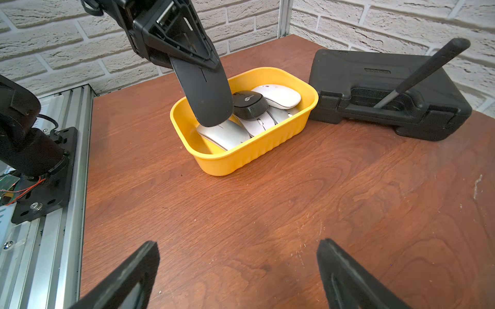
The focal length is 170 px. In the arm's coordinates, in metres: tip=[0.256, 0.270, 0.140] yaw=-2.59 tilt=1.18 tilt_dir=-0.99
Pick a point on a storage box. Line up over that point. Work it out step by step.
Storage box: at (219, 162)
Going straight down, the gripper lands at: (247, 284)
Offset right in the image ≈ -0.036 m
Offset up in the image ≈ 0.130 m
Image right, in the arm's axes = (cos(yaw), sin(yaw)) = (cos(-2.59), sin(-2.59)) = (-0.852, -0.524)
Image up, in the arm's axes = (-sin(yaw), cos(yaw)) = (0.524, -0.852)
Move = offset right × image right + offset up × image up = -0.036 × (-0.852, -0.524) + 0.130 × (0.524, -0.852) = (0.099, -0.092) m
New position = tip + move = (0.256, 0.270) + (0.099, -0.092) = (0.355, 0.178) m
Length of the move = √(0.099² + (-0.092)²) = 0.135 m
Lined up before moving (within 0.02 m)? 0.135 ≥ 0.02, so no
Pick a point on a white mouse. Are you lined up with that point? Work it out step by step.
White mouse: at (282, 98)
Going straight down, the gripper lands at: (247, 284)
Offset right in the image ≈ 0.074 m
Offset up in the image ≈ 0.264 m
Image right, in the arm's axes = (cos(yaw), sin(yaw)) = (cos(-2.59), sin(-2.59)) = (-0.852, -0.524)
Image up, in the arm's axes = (-sin(yaw), cos(yaw)) = (0.524, -0.852)
Move = offset right × image right + offset up × image up = 0.074 × (-0.852, -0.524) + 0.264 × (0.524, -0.852) = (0.075, -0.264) m
New position = tip + move = (0.256, 0.270) + (0.075, -0.264) = (0.331, 0.006) m
Length of the move = √(0.075² + (-0.264)²) = 0.274 m
Lined up (within 0.02 m)? 0.274 ≥ 0.02, so no
